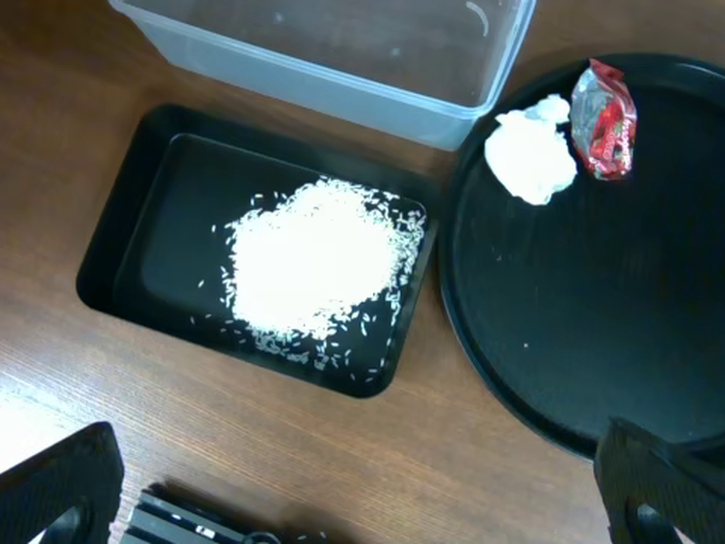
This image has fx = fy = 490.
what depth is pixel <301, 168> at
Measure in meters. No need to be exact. 0.45 meters.
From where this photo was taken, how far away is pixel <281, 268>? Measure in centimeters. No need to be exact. 43 centimeters.
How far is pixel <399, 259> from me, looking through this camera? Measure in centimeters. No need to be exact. 43 centimeters.
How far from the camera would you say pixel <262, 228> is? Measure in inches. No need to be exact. 17 inches.
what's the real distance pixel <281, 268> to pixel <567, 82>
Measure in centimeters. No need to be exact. 31 centimeters.
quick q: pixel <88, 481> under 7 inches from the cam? Yes.
